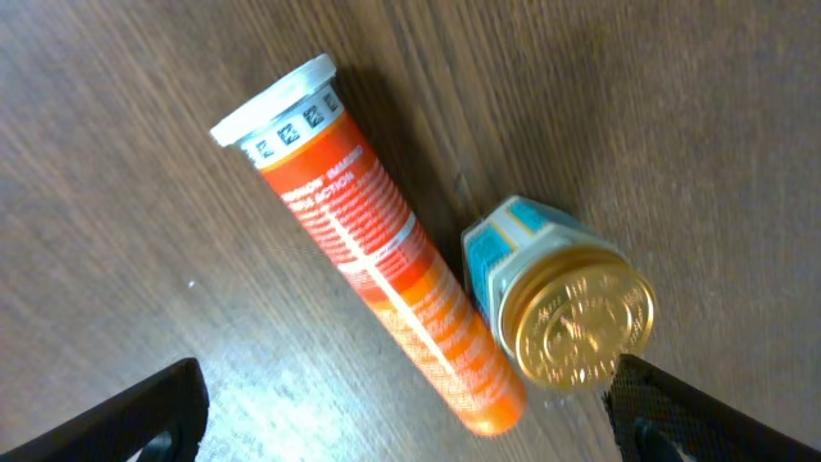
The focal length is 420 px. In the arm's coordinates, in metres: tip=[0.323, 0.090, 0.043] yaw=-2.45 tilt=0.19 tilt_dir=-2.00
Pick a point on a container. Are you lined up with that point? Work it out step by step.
Container: pixel (295, 132)
Where the gripper would land: (392, 311)
Gap right in the image ≈ -0.023 m
Gap up in the image ≈ 0.053 m
Image right, in the arm's axes = (cos(yaw), sin(yaw)) = (cos(-2.45), sin(-2.45)) = (-0.770, -0.638)
Image up, in the arm's axes = (-sin(yaw), cos(yaw)) = (0.638, -0.770)
Move = gap right · image right + gap up · image up = -0.023 · (-0.770, -0.638) + 0.053 · (0.638, -0.770) = (0.052, -0.026) m
Goal = tip + move = (0.323, 0.090) + (0.052, -0.026) = (0.375, 0.064) m
Distance to move = √(0.052² + (-0.026)²) = 0.058 m
Lined up (within 0.02 m)? 0.058 ≥ 0.02, so no
